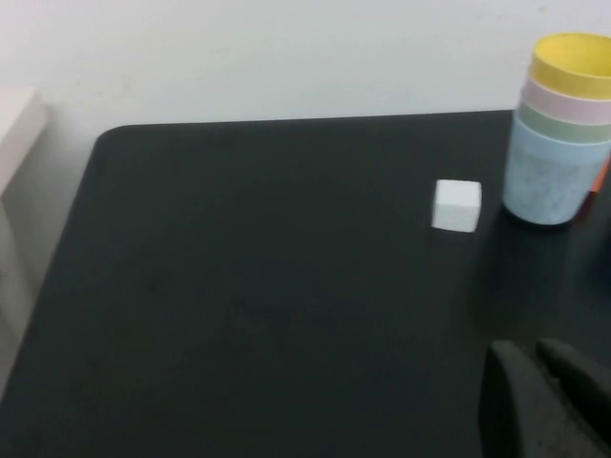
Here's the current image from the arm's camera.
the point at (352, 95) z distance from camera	63.3 centimeters
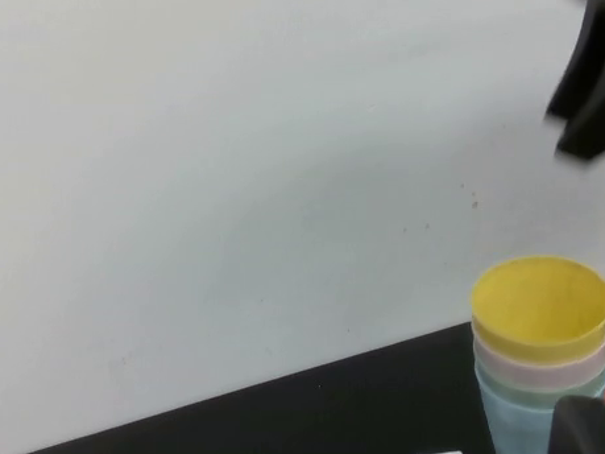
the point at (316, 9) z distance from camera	56.8 centimeters
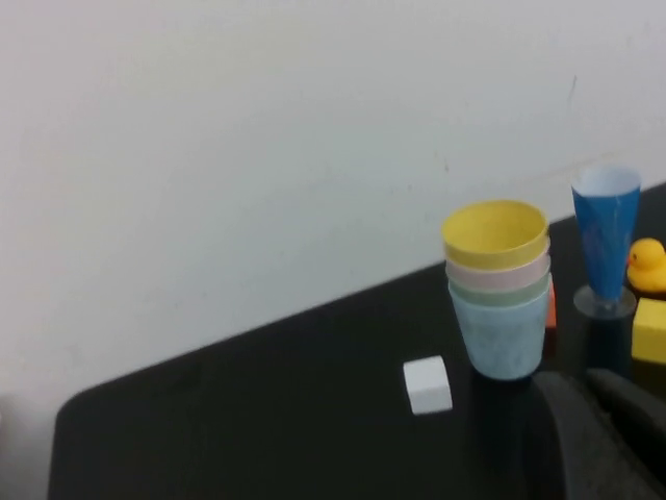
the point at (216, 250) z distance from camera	63.0 centimeters
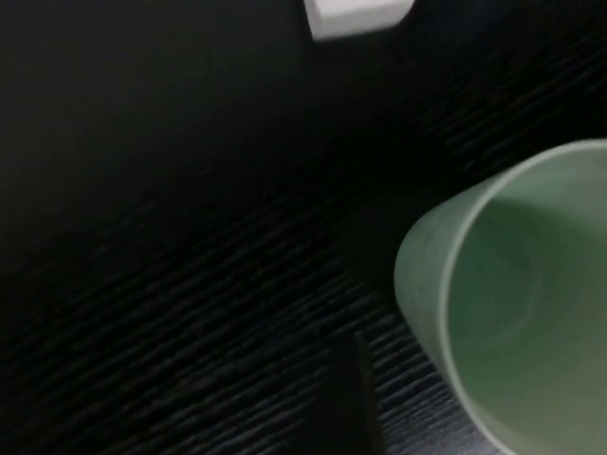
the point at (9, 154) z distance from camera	22.3 centimeters
